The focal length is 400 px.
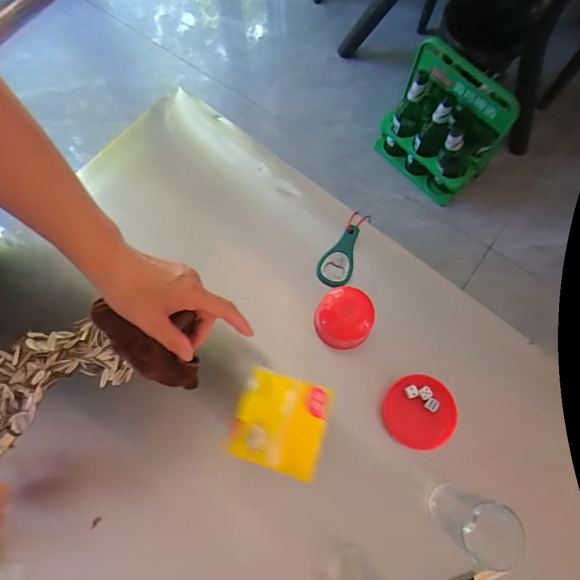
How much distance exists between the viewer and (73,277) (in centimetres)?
51.7

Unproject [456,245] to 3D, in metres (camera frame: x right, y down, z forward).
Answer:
(0.426, -0.115, 1.026)

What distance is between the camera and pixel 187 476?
2.816 feet

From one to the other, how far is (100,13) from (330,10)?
66.4 cm

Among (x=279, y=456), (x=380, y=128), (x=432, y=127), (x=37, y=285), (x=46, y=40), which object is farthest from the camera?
(x=46, y=40)

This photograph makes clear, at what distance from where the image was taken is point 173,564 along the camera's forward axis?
29.59 inches

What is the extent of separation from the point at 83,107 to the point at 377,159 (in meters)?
0.862

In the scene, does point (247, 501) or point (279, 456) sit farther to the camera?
point (247, 501)

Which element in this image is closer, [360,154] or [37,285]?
[37,285]

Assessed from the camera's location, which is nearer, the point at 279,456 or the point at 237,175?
the point at 279,456

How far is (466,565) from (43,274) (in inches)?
24.13

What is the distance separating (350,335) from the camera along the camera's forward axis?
0.459 m

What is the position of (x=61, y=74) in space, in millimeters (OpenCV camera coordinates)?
(-669, -631, 1172)

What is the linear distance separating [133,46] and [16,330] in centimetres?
99.2

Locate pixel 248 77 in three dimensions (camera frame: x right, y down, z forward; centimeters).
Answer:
(-12.8, -65.2, 123.0)

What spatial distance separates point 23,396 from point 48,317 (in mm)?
99

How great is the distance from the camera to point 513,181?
3.464 feet

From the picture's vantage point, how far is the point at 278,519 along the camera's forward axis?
792mm

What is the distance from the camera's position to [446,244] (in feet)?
3.369

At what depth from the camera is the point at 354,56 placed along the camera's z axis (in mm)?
1143

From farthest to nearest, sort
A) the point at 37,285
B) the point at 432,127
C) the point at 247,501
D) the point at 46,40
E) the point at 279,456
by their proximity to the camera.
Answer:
the point at 46,40 → the point at 432,127 → the point at 247,501 → the point at 37,285 → the point at 279,456

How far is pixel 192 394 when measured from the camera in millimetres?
917

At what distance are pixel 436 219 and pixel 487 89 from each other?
0.310 meters
